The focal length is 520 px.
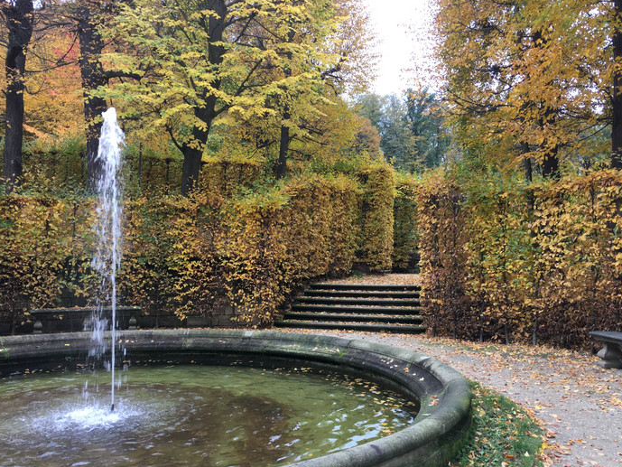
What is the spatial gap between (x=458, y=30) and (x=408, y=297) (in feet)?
27.1

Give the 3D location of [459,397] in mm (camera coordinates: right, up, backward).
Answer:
(1392, -1535, -4749)

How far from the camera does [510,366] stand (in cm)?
779

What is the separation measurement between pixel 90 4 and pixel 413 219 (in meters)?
12.7

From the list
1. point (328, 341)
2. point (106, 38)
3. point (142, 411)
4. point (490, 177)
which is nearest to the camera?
point (142, 411)

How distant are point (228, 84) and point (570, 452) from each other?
1352cm

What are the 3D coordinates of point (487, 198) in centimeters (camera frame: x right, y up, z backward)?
(345, 69, -1005)

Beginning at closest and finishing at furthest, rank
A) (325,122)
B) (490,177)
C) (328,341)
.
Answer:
(328,341)
(490,177)
(325,122)

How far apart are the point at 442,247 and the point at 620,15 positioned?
5.39 metres

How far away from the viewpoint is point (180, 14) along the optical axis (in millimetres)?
14344

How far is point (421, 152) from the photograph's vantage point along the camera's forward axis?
165 feet

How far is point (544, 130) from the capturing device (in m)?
11.7

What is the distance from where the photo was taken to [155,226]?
11497mm

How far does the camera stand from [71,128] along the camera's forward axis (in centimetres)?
1844

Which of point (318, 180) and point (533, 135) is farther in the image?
point (318, 180)

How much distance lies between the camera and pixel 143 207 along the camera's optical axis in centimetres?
1153

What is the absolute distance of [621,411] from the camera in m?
5.55

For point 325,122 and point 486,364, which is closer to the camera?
point 486,364

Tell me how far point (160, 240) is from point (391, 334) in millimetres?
5444

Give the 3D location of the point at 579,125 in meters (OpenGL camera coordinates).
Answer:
(7.25, 2.93, -13.86)

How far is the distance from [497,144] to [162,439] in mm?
14649

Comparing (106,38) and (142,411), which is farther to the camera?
(106,38)

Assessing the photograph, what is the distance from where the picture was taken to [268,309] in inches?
449
